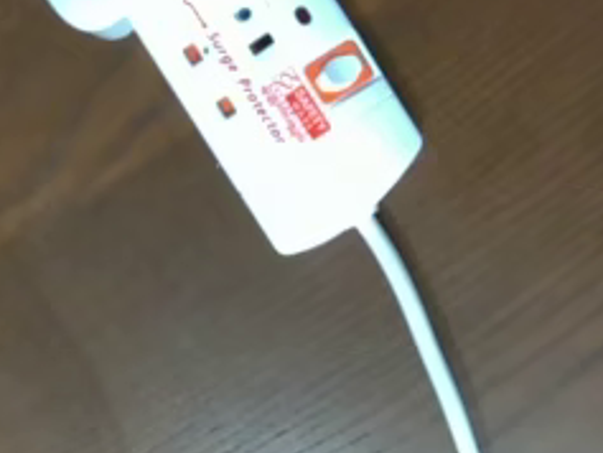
The camera is separated from point x=494, y=92 by 32 centimetres.
The camera is separated from point x=148, y=273 by 33 centimetres.
The camera is separated from point x=365, y=439 by 33 centimetres.
The camera is separated from point x=69, y=115 by 33 centimetres.
The camera is separated from point x=235, y=423 by 33 centimetres.
The camera is separated from point x=11, y=187 by 33 centimetres.
